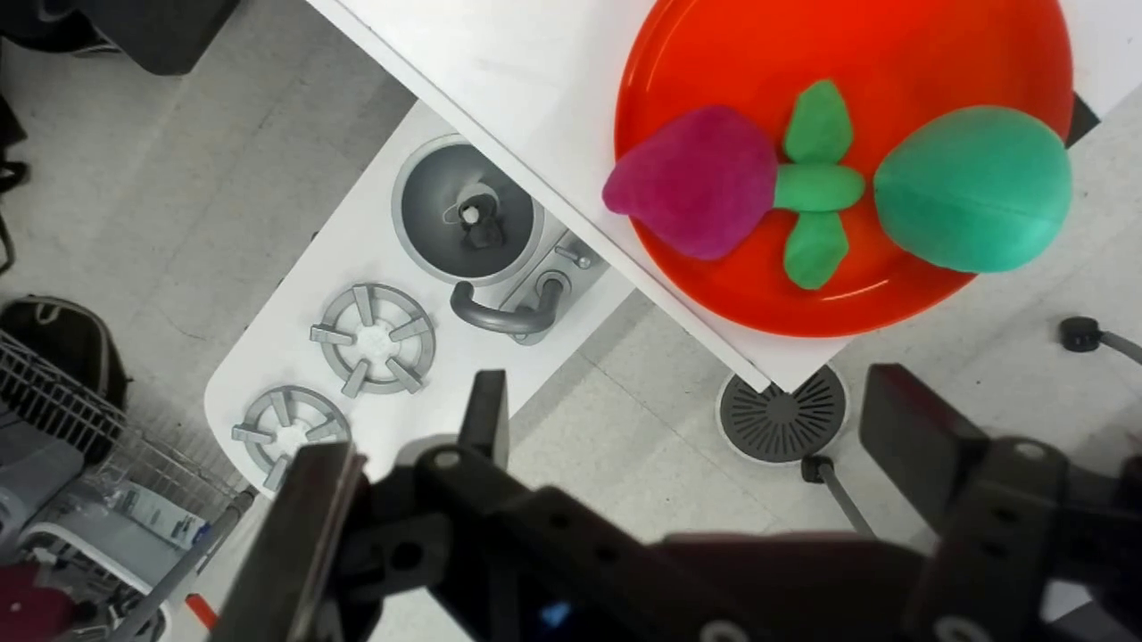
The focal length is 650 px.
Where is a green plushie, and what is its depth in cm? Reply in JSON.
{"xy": [973, 179], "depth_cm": 24.0}
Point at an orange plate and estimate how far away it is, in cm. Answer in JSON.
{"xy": [922, 59], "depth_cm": 27.7}
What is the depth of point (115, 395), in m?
1.262
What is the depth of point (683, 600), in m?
0.074
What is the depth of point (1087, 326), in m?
1.105
